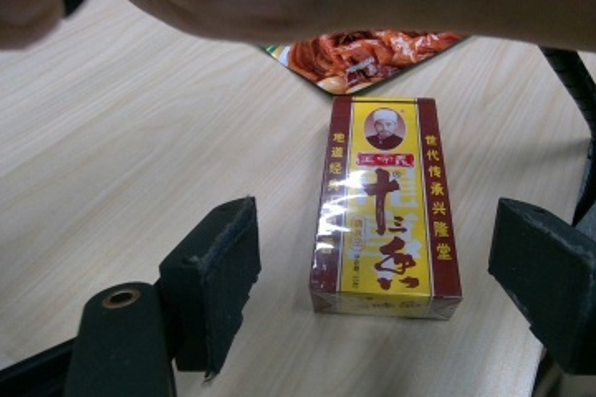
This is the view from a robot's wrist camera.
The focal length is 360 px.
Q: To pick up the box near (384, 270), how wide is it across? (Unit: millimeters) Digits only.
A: 57
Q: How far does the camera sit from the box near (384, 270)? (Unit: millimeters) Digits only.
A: 141
